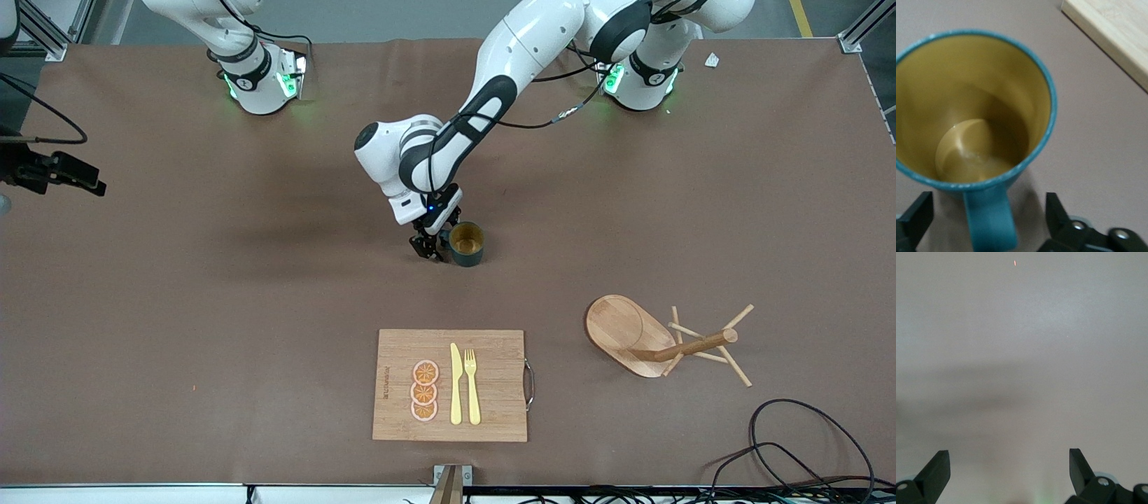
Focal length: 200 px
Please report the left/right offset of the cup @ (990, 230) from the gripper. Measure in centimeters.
Right 0.5 centimeters.
